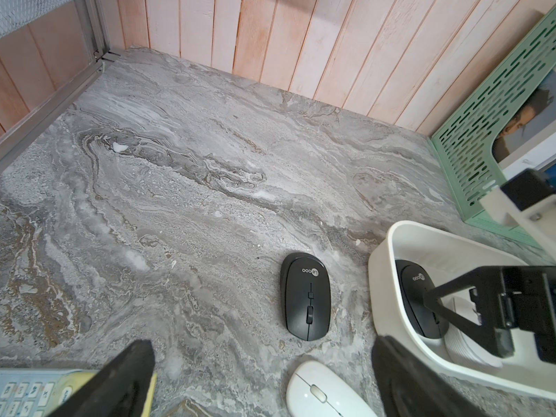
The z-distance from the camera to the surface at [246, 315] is 0.26 metres.
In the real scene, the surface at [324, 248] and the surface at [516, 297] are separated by 0.19 metres, point to point.
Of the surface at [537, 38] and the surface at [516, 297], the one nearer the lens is the surface at [516, 297].
